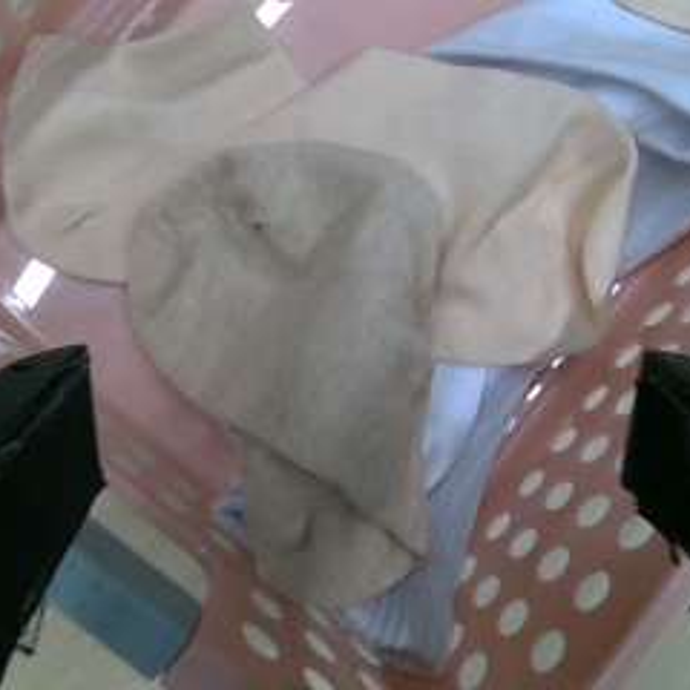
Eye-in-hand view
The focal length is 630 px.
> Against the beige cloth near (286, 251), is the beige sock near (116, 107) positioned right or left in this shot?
Left.
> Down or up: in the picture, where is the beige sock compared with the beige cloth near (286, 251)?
Up.
